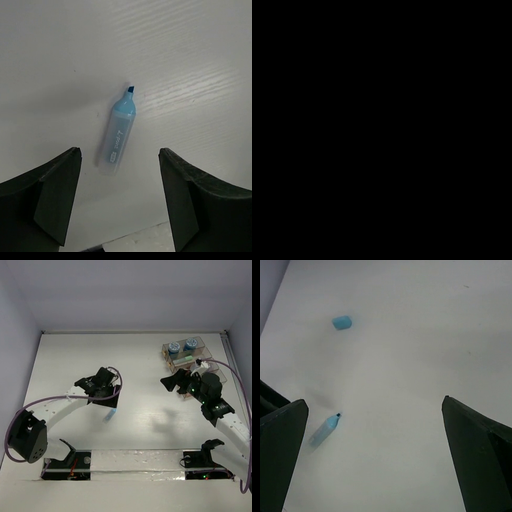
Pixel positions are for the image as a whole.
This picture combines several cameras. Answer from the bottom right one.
(1) sideways move needed to align with the stick at (324, 430)? Tell me briefly.
Solution: 9.9 cm left, approximately.
(2) if the hand moves 20 cm straight ahead, does it still fall short of the stick at (324, 430)
Solution: nope
